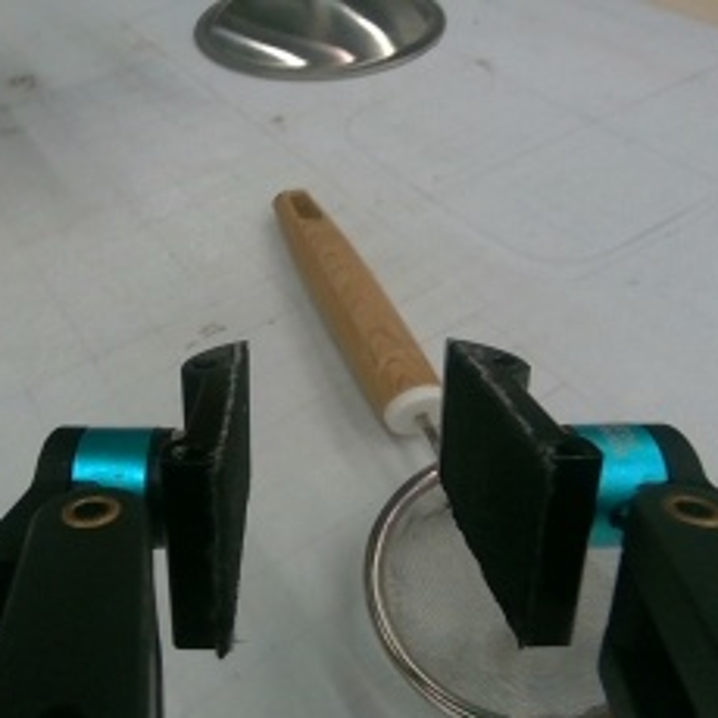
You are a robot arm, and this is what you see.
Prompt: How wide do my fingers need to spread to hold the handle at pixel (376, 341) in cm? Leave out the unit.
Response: 2.0

